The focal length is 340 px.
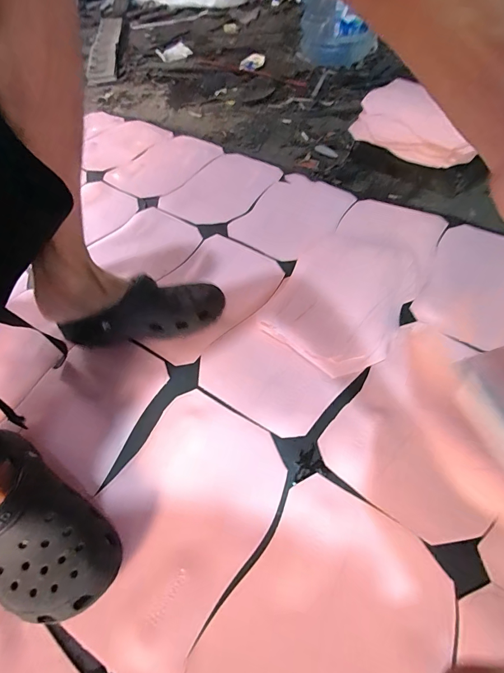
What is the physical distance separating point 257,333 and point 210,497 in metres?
0.237

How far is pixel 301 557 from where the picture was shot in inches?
13.66

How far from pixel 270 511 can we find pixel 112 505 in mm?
188

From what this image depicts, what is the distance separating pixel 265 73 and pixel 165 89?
359mm

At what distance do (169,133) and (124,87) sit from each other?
506 millimetres

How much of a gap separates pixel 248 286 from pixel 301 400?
23.6cm

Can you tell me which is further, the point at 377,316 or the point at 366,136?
the point at 366,136

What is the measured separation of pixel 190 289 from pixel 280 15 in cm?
201.1

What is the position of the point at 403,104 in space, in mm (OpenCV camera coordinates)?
(315, -482, 701)

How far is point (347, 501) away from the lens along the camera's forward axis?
378mm

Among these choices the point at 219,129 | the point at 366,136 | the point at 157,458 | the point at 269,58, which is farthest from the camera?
the point at 269,58

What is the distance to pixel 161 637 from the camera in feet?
1.053

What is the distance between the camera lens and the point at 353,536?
0.354 metres

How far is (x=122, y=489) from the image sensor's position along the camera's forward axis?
40.8cm

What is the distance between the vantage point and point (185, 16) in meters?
1.666

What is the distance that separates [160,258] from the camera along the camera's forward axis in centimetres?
64.5

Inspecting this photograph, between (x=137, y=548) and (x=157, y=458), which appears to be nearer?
(x=137, y=548)

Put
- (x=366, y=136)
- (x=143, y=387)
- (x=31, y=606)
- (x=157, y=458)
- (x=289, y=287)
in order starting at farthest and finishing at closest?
(x=366, y=136), (x=289, y=287), (x=143, y=387), (x=157, y=458), (x=31, y=606)

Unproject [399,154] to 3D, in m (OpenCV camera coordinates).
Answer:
(0.322, -0.396, 0.734)

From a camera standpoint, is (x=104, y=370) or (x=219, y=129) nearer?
(x=104, y=370)

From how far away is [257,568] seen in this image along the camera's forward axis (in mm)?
347

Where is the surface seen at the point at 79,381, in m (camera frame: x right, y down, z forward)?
(-0.255, 0.066, 0.497)

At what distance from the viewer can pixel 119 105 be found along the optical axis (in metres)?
1.138
